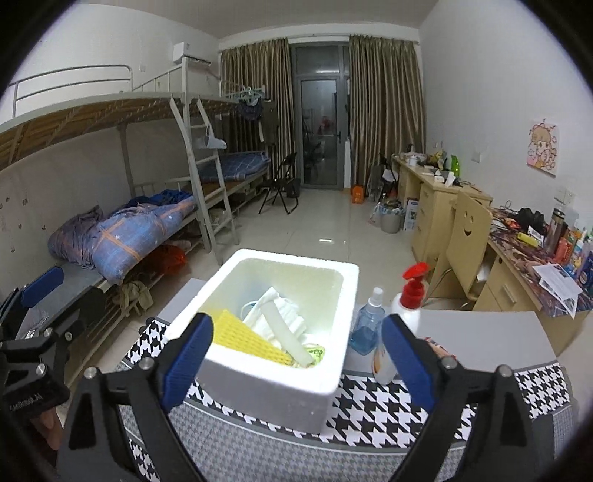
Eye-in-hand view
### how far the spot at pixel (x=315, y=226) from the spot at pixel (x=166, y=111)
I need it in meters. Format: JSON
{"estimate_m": 2.13}

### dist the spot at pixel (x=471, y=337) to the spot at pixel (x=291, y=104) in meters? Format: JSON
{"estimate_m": 3.73}

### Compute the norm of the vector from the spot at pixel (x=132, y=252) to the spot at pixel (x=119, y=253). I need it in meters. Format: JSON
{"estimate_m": 0.08}

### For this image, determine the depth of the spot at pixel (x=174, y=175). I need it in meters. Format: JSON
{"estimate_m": 2.62}

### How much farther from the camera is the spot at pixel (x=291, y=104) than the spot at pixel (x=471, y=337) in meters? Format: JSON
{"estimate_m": 2.71}

